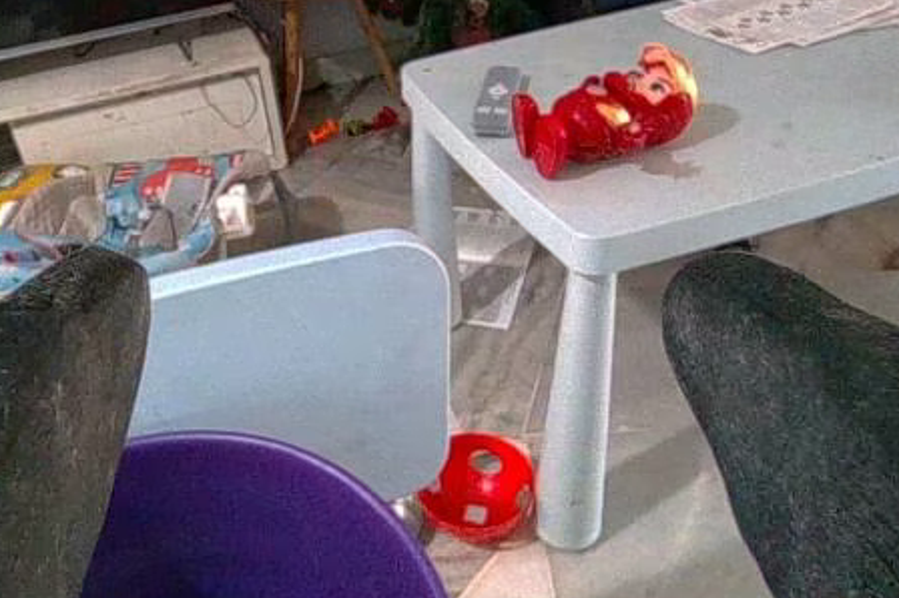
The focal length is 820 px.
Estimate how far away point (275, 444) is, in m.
0.417
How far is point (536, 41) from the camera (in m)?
1.141
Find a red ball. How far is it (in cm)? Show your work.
Position in the image: (480, 484)
Endpoints: (457, 539), (508, 438)
Size in pixels = √((508 - 457)² + (539 - 438)²) = 113 px
True size ≈ 14.3 cm
Depth = focal length · true size / size in pixels = 820 · 14.3 / 113 = 103.8 cm
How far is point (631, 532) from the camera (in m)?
0.984
